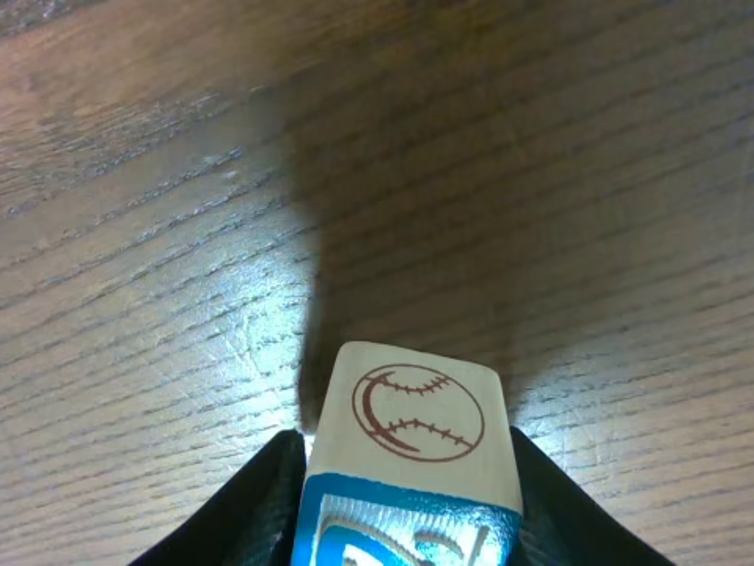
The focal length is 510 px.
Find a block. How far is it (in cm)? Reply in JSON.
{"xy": [412, 494], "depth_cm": 6.8}
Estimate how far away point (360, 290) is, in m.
0.087
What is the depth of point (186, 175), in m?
0.080
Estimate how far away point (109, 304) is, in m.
0.092
